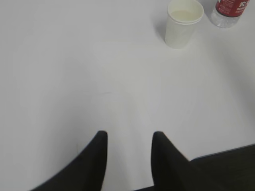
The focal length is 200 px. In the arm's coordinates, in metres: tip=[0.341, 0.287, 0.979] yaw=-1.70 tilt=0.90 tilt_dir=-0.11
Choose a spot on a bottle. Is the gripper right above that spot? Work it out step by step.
Bottle: pixel (231, 13)
Where the gripper would land: (131, 180)
Error right in the picture ≈ 0.215 m
Error up in the picture ≈ 0.329 m
Picture right, in the arm's axes = (cos(yaw), sin(yaw)) = (cos(-1.70), sin(-1.70)) = (-0.129, -0.992)
Picture up, in the arm's axes = (-sin(yaw), cos(yaw)) = (0.992, -0.129)
Move = error right × picture right + error up × picture up = 0.215 × (-0.129, -0.992) + 0.329 × (0.992, -0.129) = (0.299, -0.256) m
Target = tip + move = (0.341, 0.287) + (0.299, -0.256) = (0.640, 0.031) m
Distance to move = √(0.299² + (-0.256)²) = 0.394 m
Lined up (within 0.02 m)? 0.394 ≥ 0.02, so no
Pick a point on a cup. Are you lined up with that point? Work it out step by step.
Cup: pixel (183, 23)
Where the gripper would land: (131, 180)
Error right in the picture ≈ 0.097 m
Error up in the picture ≈ 0.258 m
Picture right, in the arm's axes = (cos(yaw), sin(yaw)) = (cos(-1.70), sin(-1.70)) = (-0.129, -0.992)
Picture up, in the arm's axes = (-sin(yaw), cos(yaw)) = (0.992, -0.129)
Move = error right × picture right + error up × picture up = 0.097 × (-0.129, -0.992) + 0.258 × (0.992, -0.129) = (0.243, -0.130) m
Target = tip + move = (0.341, 0.287) + (0.243, -0.130) = (0.584, 0.157) m
Distance to move = √(0.243² + (-0.130)²) = 0.276 m
Lined up (within 0.02 m)? 0.276 ≥ 0.02, so no
